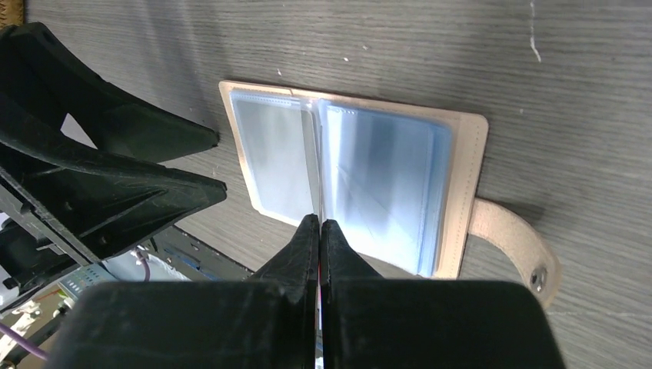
Estimate the distance between the camera and the spot at (x=168, y=219). [cm]
Approx. 20.5 centimetres.
The spot at (x=263, y=31) — depth, in cm?
Approx. 17.8 centimetres.
Distance of the spot at (x=632, y=84) from the lens, in cm?
Approx. 10.6 centimetres.
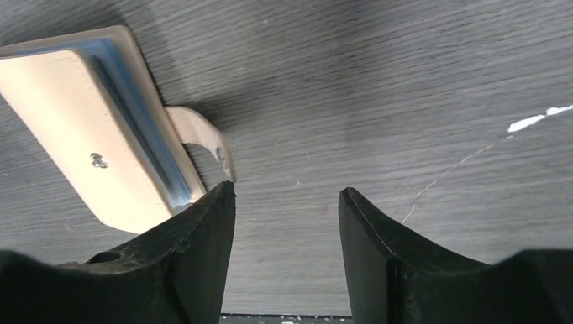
Estimate the distance between the camera and the spot at (x=70, y=23). [cm]
Approx. 16.0 centimetres.
The spot at (x=110, y=222) — depth, in cm?
Approx. 20.7 centimetres.
Distance of the spot at (x=181, y=190) from the lens, in cm?
Approx. 19.1 centimetres.
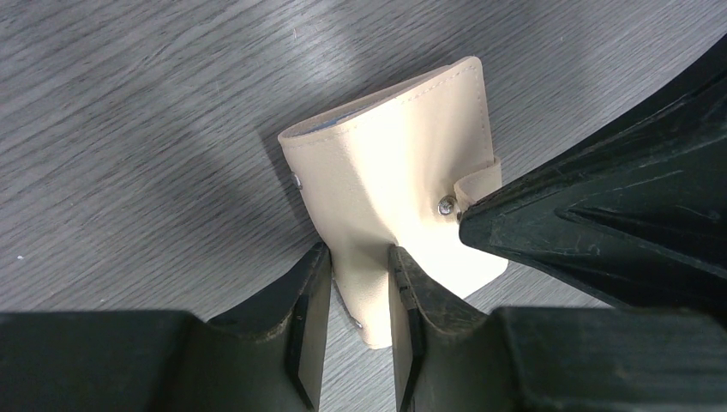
Estimate the distance between the camera and the spot at (x=120, y=324). [cm]
Approx. 3.4 centimetres.
The spot at (x=253, y=137) — depth, in cm?
Approx. 12.4 centimetres.
Distance of the spot at (x=43, y=305) from the lens, in cm?
Approx. 11.6 centimetres.
